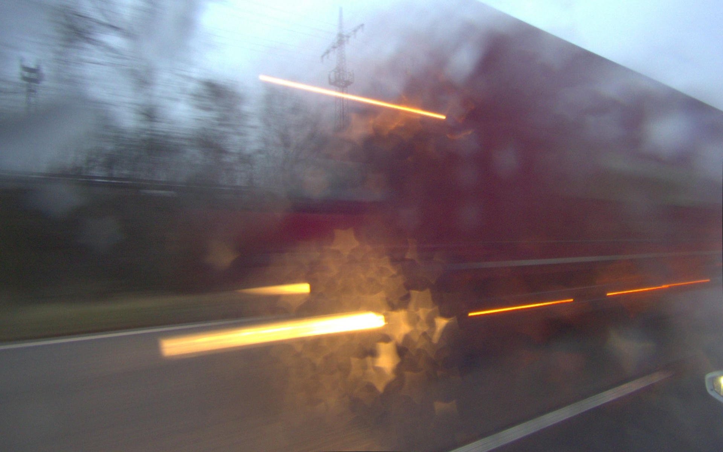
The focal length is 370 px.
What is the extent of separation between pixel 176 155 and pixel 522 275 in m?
10.4

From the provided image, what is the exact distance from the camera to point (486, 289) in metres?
3.86

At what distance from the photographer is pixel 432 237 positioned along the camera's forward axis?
144 inches

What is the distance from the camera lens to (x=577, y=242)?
4503 mm

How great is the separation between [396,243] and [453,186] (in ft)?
3.22

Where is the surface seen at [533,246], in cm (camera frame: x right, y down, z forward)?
(192, 19, 421)

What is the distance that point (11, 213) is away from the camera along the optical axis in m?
8.44

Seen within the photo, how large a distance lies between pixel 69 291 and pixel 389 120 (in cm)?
973

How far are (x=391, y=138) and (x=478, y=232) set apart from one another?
1350mm

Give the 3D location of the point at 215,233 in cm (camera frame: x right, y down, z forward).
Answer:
(-472, 16, 1174)

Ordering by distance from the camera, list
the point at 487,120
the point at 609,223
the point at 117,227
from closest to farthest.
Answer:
the point at 487,120
the point at 609,223
the point at 117,227

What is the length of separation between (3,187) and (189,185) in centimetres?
394

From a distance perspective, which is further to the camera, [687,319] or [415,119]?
[687,319]

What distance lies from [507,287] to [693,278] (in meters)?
4.87

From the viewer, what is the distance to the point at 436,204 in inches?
141

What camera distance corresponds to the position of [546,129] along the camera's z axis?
405 cm

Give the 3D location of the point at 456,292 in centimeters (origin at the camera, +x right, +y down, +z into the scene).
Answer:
(93, 61, 372)

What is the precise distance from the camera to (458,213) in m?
3.71

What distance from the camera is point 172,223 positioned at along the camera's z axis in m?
10.6

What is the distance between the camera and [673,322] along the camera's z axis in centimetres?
601

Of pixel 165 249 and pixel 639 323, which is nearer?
pixel 639 323

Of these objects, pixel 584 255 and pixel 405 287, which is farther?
pixel 584 255

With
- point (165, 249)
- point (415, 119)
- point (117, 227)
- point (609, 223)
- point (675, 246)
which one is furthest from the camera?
point (165, 249)
